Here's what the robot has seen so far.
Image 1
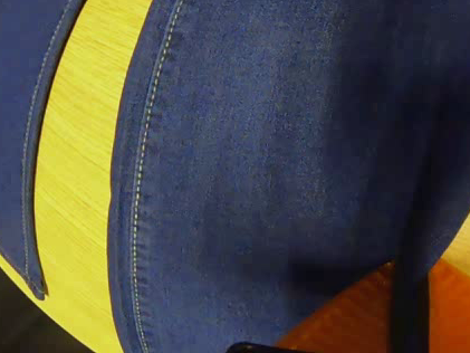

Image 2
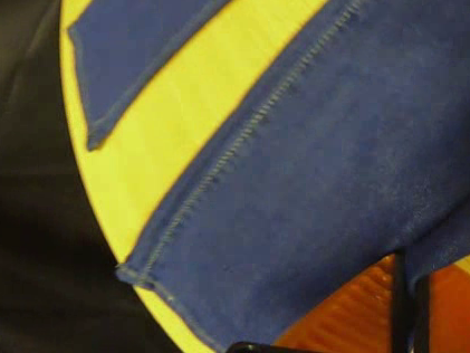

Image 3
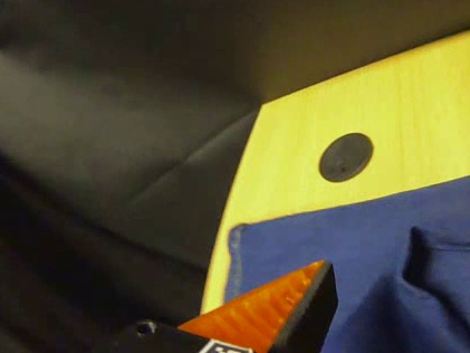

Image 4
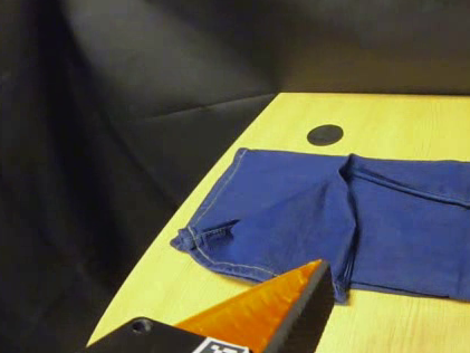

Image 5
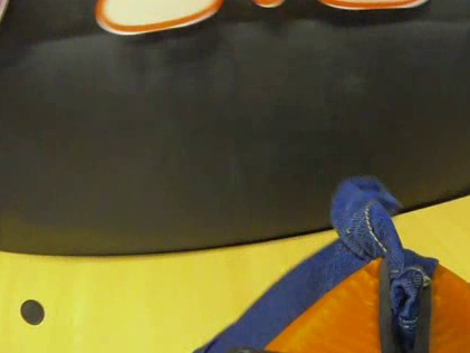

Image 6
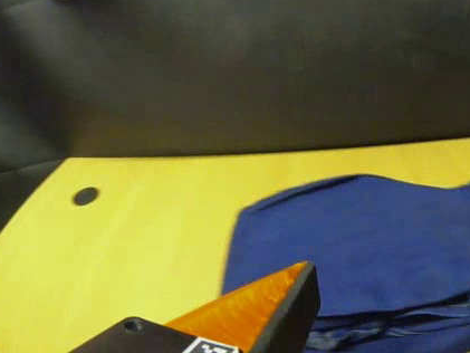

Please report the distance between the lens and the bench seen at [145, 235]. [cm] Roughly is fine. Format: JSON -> {"answer_cm": 48}
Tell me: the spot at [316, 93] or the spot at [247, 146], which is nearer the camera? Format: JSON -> {"answer": "spot at [316, 93]"}
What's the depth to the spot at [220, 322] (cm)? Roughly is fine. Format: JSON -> {"answer_cm": 11}
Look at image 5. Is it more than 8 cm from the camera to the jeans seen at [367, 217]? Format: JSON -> {"answer": true}
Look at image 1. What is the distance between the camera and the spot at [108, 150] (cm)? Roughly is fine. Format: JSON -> {"answer_cm": 19}
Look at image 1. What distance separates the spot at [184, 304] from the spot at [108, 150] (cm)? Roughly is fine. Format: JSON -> {"answer_cm": 10}
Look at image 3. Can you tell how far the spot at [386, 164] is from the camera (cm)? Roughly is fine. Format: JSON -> {"answer_cm": 22}
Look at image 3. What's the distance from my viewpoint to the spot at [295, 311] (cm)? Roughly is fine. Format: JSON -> {"answer_cm": 12}
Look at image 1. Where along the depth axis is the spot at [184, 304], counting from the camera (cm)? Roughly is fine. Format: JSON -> {"answer_cm": 18}
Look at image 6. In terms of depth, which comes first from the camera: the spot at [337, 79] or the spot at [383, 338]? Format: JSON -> {"answer": "spot at [383, 338]"}
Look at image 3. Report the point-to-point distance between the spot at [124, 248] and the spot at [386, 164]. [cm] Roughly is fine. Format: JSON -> {"answer_cm": 52}
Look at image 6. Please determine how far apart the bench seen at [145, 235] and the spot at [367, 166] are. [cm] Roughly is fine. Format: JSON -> {"answer_cm": 34}
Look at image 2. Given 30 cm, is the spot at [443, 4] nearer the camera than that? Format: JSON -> {"answer": true}
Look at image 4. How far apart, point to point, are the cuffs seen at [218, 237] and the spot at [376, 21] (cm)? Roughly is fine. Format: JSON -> {"answer_cm": 39}
